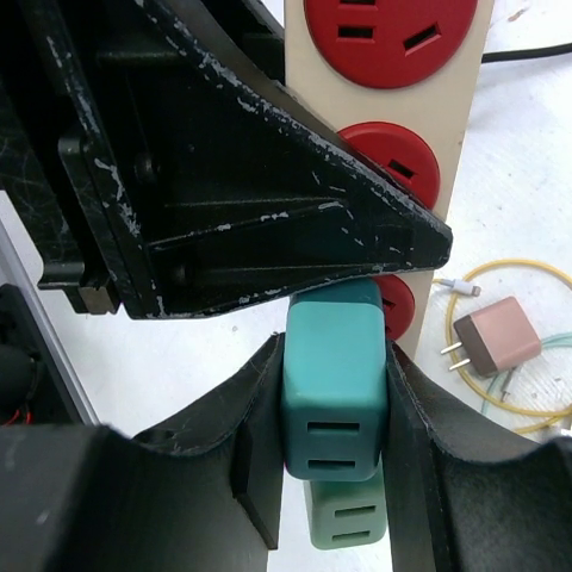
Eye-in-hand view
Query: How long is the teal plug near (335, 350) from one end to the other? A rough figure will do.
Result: About 0.05 m.
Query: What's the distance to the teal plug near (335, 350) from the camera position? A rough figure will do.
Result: About 0.12 m.
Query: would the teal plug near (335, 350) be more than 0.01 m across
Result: Yes.
